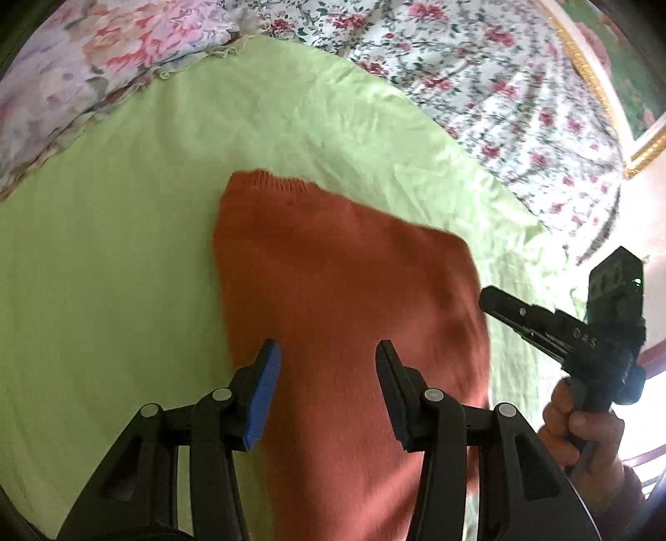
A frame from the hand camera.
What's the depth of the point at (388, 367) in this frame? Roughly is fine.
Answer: about 94 mm
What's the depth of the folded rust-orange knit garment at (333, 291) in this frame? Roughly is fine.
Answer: about 171 mm
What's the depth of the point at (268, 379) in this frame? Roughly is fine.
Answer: about 93 mm
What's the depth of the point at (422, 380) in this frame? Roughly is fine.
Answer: about 85 mm
